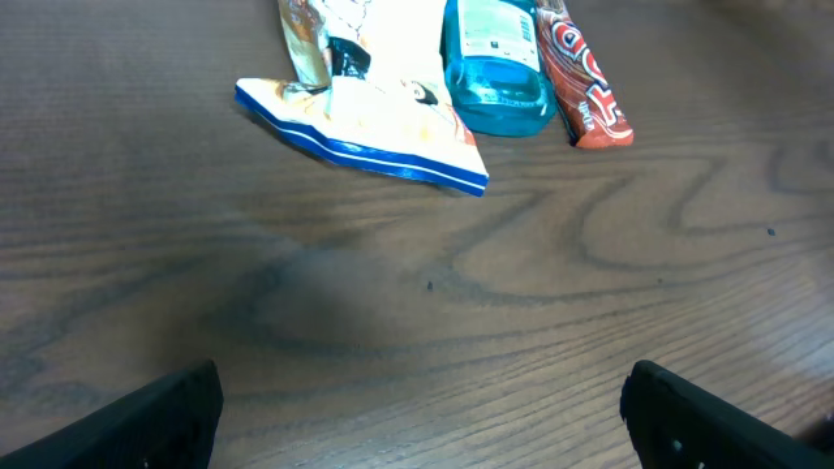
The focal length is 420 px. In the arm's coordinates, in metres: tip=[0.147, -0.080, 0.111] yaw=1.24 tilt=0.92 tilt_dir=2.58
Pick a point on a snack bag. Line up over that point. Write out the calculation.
Snack bag: pixel (362, 112)
Spot straight below the gripper: (344, 409)
Error right in the image ≈ -0.007 m (measured in the arm's xy plane; from this camera angle, the point appears right of the landing spot)
Error up in the image ≈ 0.140 m
Image right, in the arm's axes = (cos(yaw), sin(yaw)) = (cos(1.24), sin(1.24)) = (0.325, 0.946)
Image up, in the arm's axes = (-sin(yaw), cos(yaw)) = (-0.946, 0.325)
Move = error right * image right + error up * image up = -0.007 * (0.325, 0.946) + 0.140 * (-0.946, 0.325) = (-0.135, 0.039) m
Target = tip + move = (0.147, -0.080) + (-0.135, 0.039) = (0.012, -0.041) m
Length of the move = sqrt((-0.135)^2 + 0.039^2) = 0.141 m
Lined up before the move (within 0.02 m)? 0.141 >= 0.02, so no
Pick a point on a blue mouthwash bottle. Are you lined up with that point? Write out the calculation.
Blue mouthwash bottle: pixel (499, 85)
Spot straight below the gripper: (344, 409)
Error right in the image ≈ 0.079 m
Error up in the image ≈ 0.192 m
Image right, in the arm's axes = (cos(yaw), sin(yaw)) = (cos(1.24), sin(1.24)) = (0.325, 0.946)
Image up, in the arm's axes = (-sin(yaw), cos(yaw)) = (-0.946, 0.325)
Move = error right * image right + error up * image up = 0.079 * (0.325, 0.946) + 0.192 * (-0.946, 0.325) = (-0.156, 0.137) m
Target = tip + move = (0.147, -0.080) + (-0.156, 0.137) = (-0.009, 0.057) m
Length of the move = sqrt((-0.156)^2 + 0.137^2) = 0.208 m
Lined up (within 0.02 m)? 0.208 >= 0.02, so no
